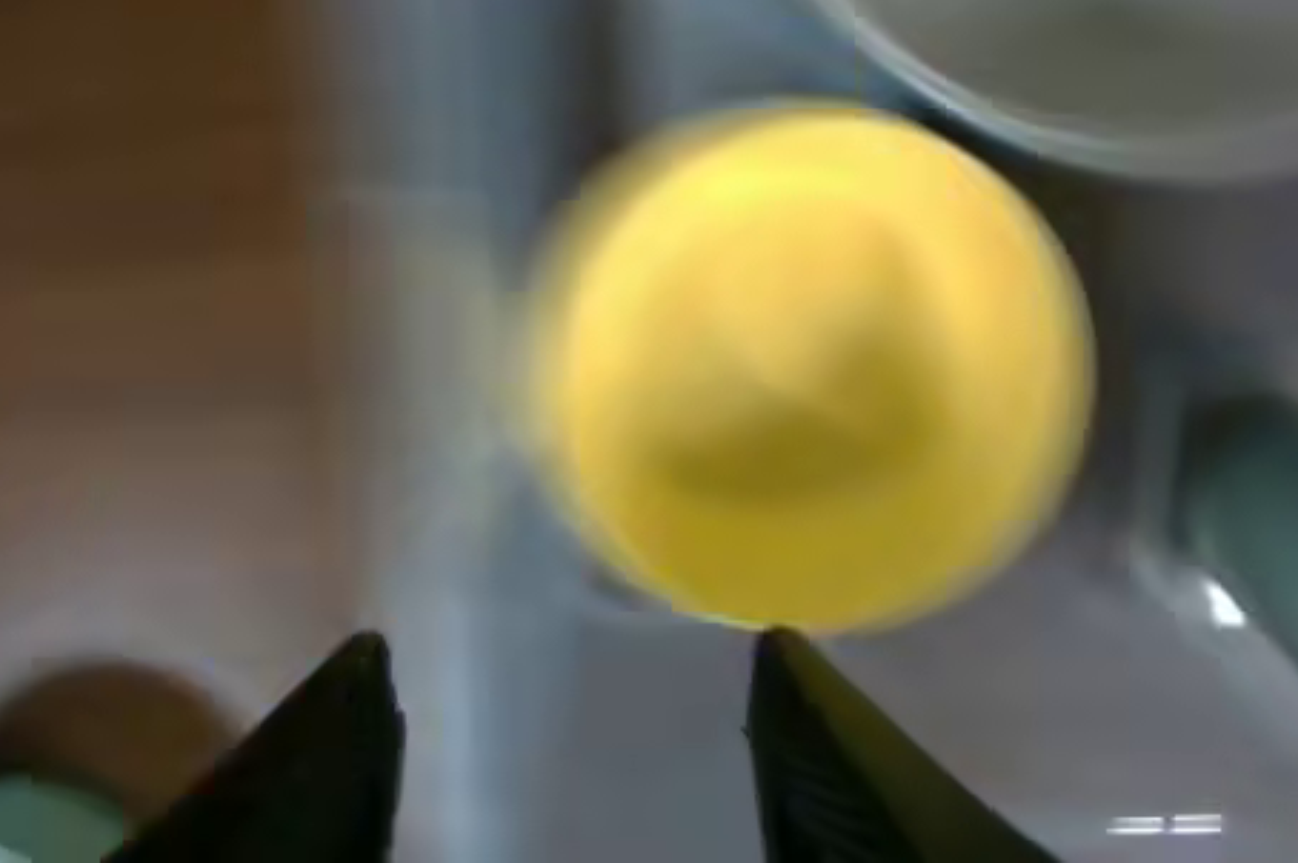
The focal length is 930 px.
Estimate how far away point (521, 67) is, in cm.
25.5
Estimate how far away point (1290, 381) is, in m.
0.262
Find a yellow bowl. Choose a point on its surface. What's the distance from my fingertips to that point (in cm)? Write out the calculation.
Where the fingertips would meet: pixel (573, 680), depth ≈ 9.5 cm
Yellow bowl: pixel (810, 364), depth ≈ 25.1 cm
Ahead = object depth - fingertip depth = 25.1 - 9.5 = 15.6 cm
Right of the fingertips ≈ 6.2 cm
Down from the fingertips ≈ -3.0 cm
Distance = √(ahead² + right² + down²) = √(15.6² + 6.2² + (-3.0)²) = 17.1 cm
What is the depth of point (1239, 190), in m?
0.251
